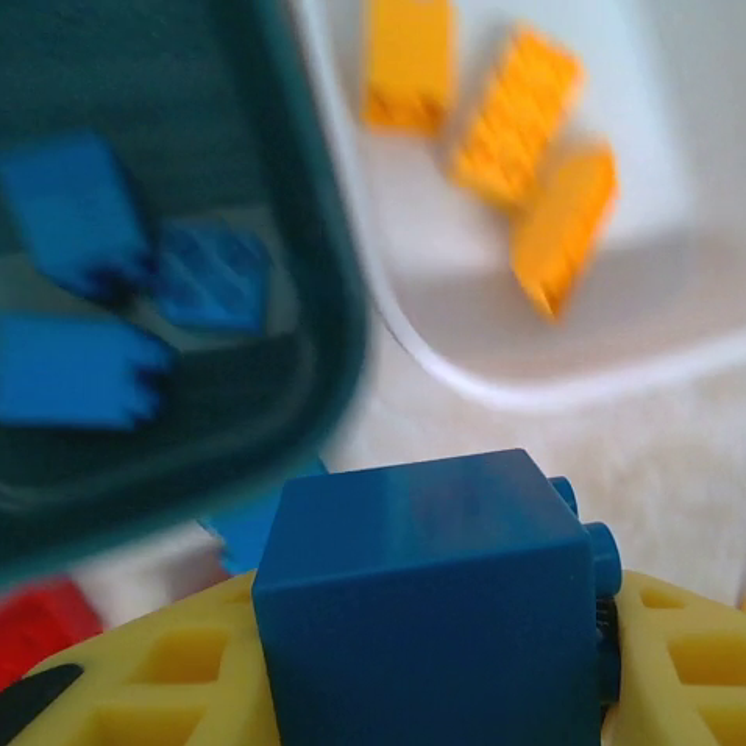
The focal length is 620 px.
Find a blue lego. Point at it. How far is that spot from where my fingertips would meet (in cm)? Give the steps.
Where the fingertips would meet: pixel (453, 603), depth ~ 9.4 cm
Blue lego: pixel (425, 593), depth ~ 6.5 cm
Ahead = object depth - fingertip depth = 6.5 - 9.4 = -2.9 cm
Right of the fingertips ~ -0.3 cm
Down from the fingertips ~ -1.2 cm
Distance = sqrt(ahead**2 + right**2 + down**2) = sqrt((-2.9)**2 + (-0.3)**2 + (-1.2)**2) = 3.2 cm
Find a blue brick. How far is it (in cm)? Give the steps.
Pixel: (72, 206)
Edge pixels: (45, 142), (112, 301)
Size in pixels = sqrt((112 - 45)**2 + (301 - 142)**2) = 173 px
True size ~ 5.3 cm
Distance = focal length * true size / size in pixels = 620 * 5.3 / 173 = 19.0 cm
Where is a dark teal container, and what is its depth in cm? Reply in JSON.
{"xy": [194, 86], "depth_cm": 22.7}
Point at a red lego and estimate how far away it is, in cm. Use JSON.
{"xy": [47, 617], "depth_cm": 19.3}
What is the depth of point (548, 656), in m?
0.07
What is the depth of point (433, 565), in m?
0.07
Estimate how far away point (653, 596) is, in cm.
8.1
